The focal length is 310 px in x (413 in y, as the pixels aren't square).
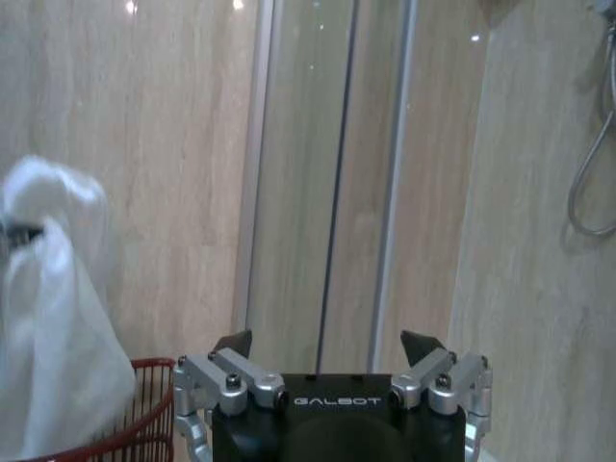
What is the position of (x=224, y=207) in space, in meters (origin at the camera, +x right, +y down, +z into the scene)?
(-0.211, -0.051, 0.767)

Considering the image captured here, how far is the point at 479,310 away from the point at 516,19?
748 millimetres

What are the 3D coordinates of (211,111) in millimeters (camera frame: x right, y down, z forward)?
(-233, -217, 731)

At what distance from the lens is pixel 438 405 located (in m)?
0.130

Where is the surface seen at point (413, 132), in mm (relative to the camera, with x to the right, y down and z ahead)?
(332, -251, 1020)

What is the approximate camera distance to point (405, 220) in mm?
1046

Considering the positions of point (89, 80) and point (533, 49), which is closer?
point (89, 80)

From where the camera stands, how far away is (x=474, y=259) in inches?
43.69

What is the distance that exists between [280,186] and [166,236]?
0.286m

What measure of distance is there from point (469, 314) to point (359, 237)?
18.81 inches

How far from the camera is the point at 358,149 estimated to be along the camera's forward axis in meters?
0.933

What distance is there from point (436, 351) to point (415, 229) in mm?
962

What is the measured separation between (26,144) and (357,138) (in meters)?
0.758

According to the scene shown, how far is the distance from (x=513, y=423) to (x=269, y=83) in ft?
3.377

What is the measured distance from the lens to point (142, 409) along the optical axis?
72.2cm

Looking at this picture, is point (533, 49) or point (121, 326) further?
point (533, 49)

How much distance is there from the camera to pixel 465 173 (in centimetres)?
114.8

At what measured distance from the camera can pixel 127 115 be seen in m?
0.659

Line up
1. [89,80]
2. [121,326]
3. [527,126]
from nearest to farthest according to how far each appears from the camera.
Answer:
1. [89,80]
2. [121,326]
3. [527,126]

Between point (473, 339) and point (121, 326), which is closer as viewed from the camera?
point (121, 326)

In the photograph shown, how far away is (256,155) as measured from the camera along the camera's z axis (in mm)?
753

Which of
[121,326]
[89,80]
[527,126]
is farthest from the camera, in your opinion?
[527,126]

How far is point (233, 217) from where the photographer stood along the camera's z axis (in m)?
0.778
